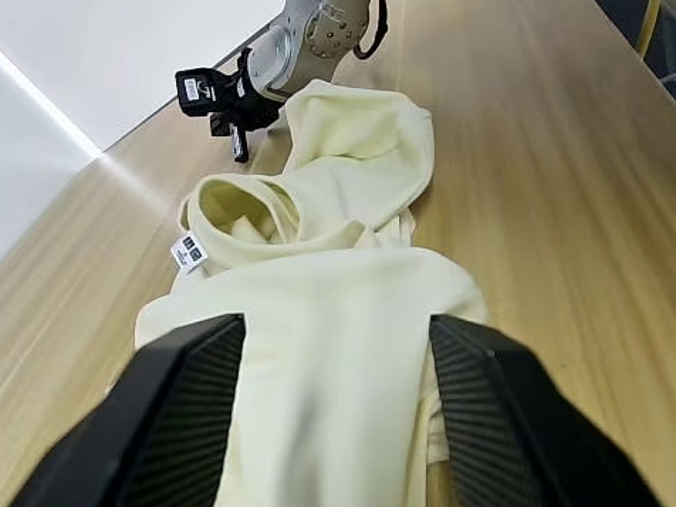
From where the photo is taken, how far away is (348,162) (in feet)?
1.025

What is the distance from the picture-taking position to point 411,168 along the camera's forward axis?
29.3 cm

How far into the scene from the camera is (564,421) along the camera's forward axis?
0.200 feet

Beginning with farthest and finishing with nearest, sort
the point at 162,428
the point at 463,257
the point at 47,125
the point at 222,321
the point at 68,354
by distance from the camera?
the point at 47,125, the point at 68,354, the point at 463,257, the point at 222,321, the point at 162,428

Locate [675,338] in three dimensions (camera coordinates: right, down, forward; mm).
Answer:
(124, 32, 160)

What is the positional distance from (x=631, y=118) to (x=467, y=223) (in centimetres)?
10.5

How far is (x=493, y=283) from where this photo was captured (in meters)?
0.214

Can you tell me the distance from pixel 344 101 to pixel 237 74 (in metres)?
0.168

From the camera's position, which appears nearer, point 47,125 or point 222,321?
point 222,321

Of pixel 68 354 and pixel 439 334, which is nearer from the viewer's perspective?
pixel 439 334

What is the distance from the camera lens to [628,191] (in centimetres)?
21.5

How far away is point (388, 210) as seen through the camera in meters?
0.272

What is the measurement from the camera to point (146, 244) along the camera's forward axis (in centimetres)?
46.0

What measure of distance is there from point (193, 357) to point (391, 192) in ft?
0.747

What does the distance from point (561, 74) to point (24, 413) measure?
487 mm

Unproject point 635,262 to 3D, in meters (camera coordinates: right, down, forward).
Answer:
(0.128, 0.004, 0.188)

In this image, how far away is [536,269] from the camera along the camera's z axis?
0.685ft

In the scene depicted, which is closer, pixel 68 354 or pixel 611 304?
pixel 611 304

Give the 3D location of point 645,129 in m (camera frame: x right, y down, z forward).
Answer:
(0.163, -0.065, 0.236)

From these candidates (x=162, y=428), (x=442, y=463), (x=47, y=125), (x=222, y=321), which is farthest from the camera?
(x=47, y=125)

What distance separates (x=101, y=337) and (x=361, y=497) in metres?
0.307

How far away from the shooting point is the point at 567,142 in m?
0.257

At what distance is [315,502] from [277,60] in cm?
34.8
